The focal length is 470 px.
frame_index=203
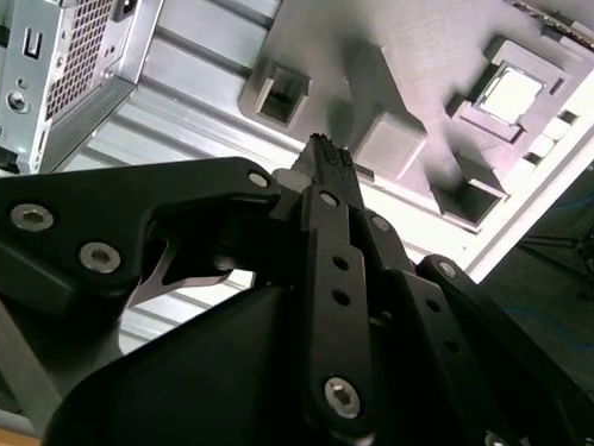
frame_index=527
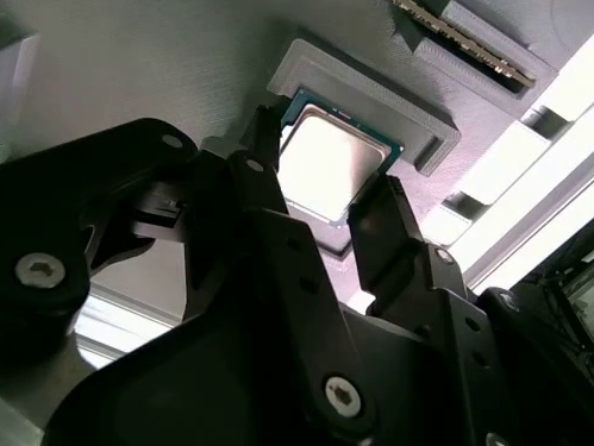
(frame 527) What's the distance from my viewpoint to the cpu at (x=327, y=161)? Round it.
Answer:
0.14 meters
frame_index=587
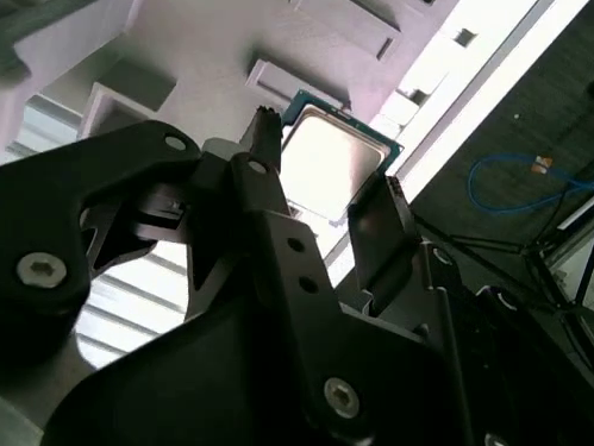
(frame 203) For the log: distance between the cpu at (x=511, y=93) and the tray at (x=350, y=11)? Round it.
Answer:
0.13 meters
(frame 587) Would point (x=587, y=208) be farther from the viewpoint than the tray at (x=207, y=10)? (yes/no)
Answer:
yes
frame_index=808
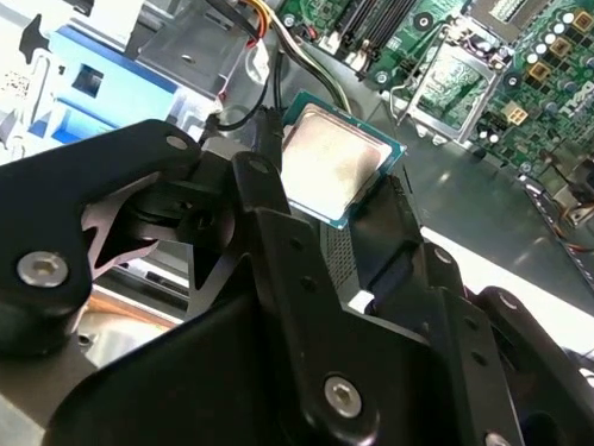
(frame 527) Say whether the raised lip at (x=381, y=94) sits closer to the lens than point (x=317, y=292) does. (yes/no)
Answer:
no
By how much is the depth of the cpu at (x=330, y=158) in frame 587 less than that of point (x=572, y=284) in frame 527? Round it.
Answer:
1.02 meters
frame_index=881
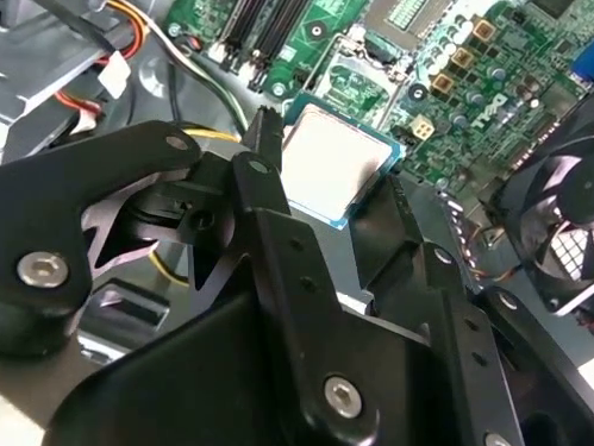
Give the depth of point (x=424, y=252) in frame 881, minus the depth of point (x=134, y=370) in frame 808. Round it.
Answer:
0.06 meters
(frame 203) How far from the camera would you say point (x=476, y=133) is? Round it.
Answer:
0.36 meters
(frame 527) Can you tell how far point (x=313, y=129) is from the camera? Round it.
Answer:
0.14 meters
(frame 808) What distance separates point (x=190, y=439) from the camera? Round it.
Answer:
0.06 meters
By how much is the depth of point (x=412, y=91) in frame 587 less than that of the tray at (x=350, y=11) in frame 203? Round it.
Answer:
0.04 meters
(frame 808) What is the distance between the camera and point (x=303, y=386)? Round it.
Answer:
0.06 meters
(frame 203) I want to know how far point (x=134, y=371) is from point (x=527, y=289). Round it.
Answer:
1.71 meters
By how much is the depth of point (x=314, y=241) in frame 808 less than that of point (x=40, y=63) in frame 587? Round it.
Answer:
0.06 meters
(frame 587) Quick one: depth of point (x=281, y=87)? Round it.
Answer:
0.25 meters
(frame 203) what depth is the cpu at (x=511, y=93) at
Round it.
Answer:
0.33 meters
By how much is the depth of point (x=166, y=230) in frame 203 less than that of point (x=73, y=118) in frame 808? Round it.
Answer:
0.08 meters
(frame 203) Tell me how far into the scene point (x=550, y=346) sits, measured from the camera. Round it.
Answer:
1.73 meters
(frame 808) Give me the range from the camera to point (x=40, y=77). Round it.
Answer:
0.17 meters
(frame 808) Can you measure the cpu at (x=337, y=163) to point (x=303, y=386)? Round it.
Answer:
0.10 meters
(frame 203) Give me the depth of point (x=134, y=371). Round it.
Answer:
0.06 meters
